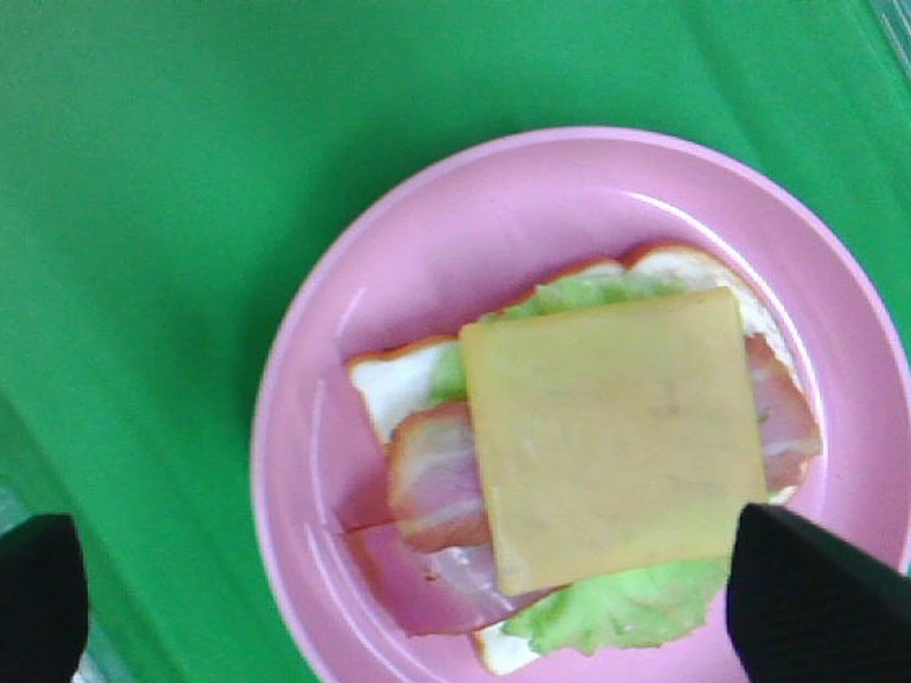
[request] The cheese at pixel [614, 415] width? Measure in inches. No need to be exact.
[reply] About 3 inches.
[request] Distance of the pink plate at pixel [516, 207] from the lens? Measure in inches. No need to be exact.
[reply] About 10 inches.
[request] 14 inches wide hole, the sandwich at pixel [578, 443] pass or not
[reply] Yep.
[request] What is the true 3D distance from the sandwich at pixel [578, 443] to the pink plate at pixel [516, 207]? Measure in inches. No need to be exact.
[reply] About 3 inches.
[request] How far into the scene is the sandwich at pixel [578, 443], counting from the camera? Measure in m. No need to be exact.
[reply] About 0.25 meters.
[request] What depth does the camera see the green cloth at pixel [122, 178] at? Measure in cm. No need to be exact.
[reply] About 25 centimeters.
